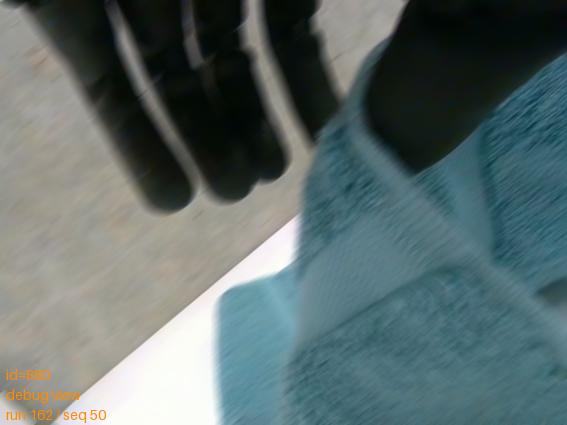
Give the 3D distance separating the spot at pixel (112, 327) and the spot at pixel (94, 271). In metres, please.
Around 0.088 m.

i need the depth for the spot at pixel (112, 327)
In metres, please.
Around 0.589 m.

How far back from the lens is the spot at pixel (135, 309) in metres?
Around 0.598 m.

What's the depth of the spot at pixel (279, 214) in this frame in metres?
Around 0.662 m.

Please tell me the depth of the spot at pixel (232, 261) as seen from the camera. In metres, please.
Around 0.640 m.

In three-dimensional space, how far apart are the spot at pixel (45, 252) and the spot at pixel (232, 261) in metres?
Around 0.266 m.

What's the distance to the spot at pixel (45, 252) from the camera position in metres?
Around 0.558 m.

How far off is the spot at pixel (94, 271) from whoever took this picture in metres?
Around 0.578 m.

